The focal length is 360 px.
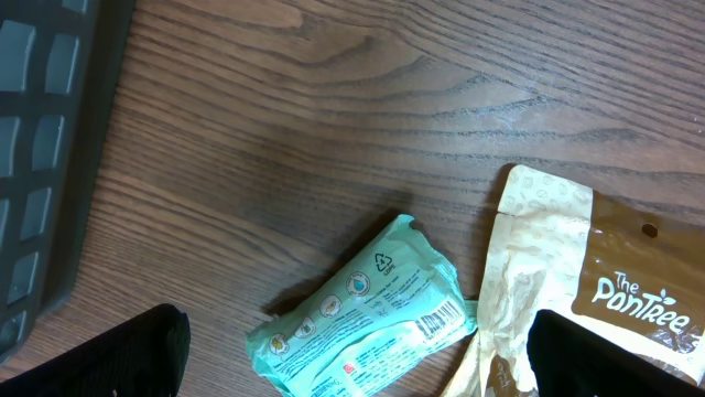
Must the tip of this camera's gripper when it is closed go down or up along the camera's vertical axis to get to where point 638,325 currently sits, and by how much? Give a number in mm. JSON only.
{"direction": "down", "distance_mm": 28}

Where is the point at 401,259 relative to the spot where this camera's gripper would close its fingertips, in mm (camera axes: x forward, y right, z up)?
(94, 26, 2)

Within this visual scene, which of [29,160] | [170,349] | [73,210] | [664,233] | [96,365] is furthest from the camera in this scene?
[73,210]

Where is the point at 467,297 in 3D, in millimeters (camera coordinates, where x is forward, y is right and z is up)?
(214, 68, -58)

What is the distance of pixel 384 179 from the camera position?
0.21 m

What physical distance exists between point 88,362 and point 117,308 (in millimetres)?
217

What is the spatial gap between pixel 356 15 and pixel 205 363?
0.789 ft

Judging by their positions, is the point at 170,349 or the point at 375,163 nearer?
the point at 170,349

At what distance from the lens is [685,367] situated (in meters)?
0.18

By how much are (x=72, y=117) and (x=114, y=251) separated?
0.318ft

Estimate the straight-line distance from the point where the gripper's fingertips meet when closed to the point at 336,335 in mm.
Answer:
111

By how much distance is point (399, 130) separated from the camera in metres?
0.20

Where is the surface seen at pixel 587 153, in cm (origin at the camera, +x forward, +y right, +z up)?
(19.2, 12.6, 2.5)

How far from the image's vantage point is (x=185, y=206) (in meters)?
0.22

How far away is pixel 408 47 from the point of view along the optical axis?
19.1cm

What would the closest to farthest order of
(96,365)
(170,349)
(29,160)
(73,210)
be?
1. (96,365)
2. (170,349)
3. (29,160)
4. (73,210)

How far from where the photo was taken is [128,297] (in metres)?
0.24

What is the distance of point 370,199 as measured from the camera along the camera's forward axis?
209 mm

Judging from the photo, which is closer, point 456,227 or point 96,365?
point 96,365

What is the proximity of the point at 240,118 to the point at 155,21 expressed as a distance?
0.07 m

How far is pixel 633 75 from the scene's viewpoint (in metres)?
0.18

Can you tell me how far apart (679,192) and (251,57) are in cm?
24.5

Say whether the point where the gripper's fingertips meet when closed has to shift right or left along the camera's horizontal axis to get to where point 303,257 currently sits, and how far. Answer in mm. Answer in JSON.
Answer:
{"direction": "left", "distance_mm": 30}

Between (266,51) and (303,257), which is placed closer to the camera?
(266,51)

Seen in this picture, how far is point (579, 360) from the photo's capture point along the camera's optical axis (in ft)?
0.25

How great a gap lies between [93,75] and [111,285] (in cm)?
13.6

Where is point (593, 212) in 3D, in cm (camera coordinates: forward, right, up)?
(18.0, 12.1, -0.6)
